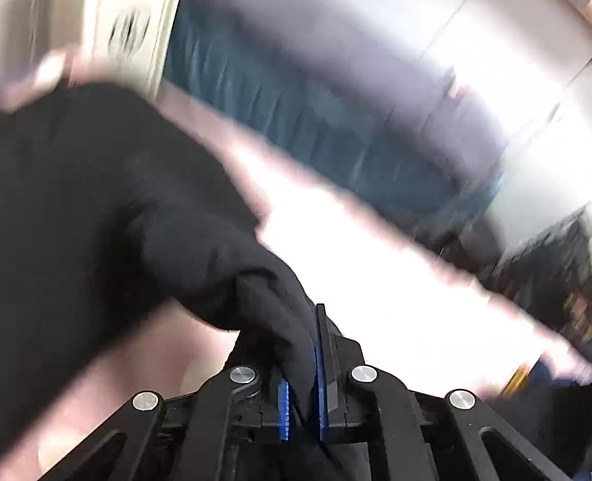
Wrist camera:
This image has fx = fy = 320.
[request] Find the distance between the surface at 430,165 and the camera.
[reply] 86.1 centimeters
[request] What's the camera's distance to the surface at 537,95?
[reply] 104.6 centimeters
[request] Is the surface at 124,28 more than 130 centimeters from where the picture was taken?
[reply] nope
